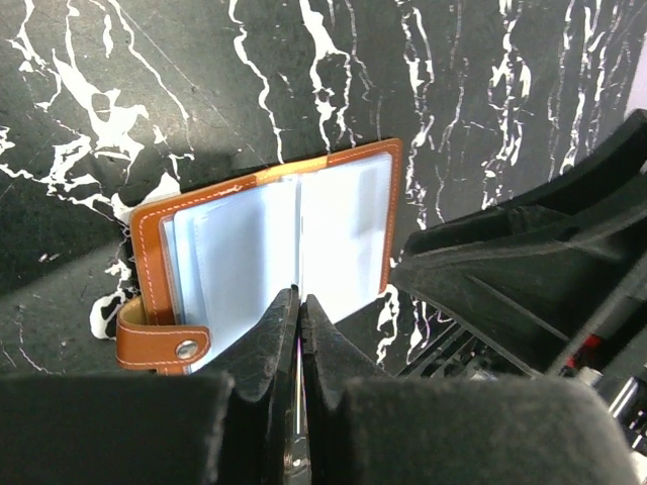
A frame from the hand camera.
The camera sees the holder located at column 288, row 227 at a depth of 21.7 centimetres.
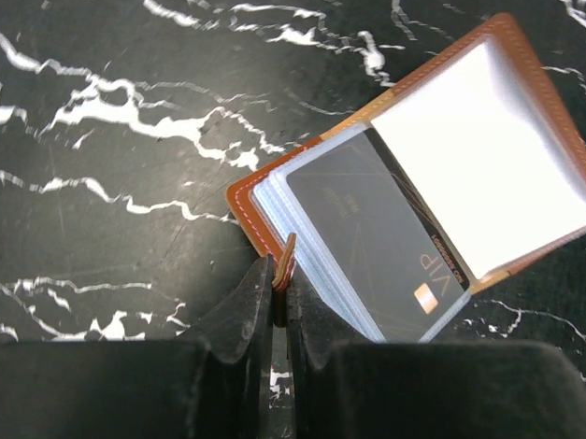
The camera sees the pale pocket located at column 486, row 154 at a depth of 17.9 centimetres.
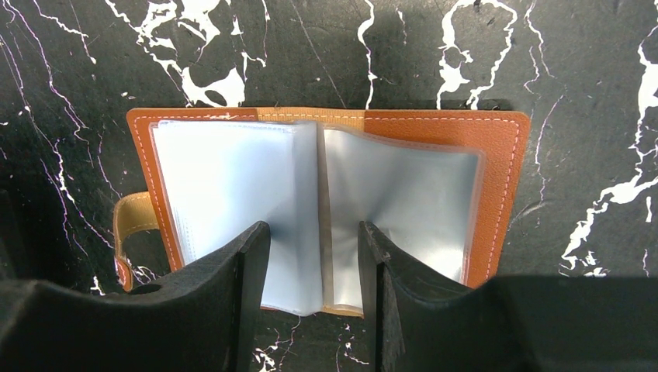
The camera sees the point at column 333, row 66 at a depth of 12.7 centimetres.
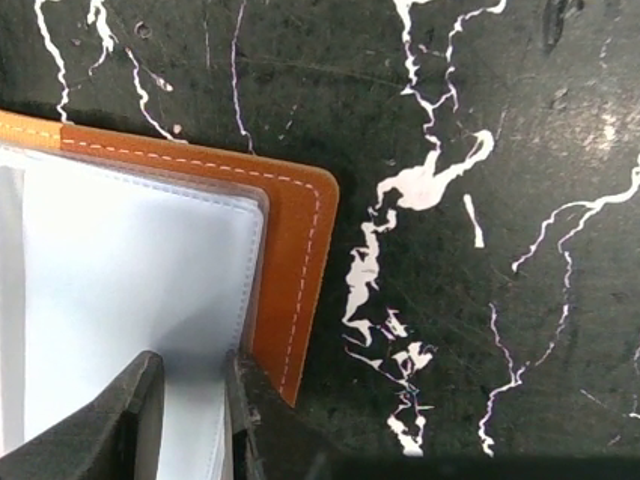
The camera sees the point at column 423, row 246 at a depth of 13.4 centimetres.
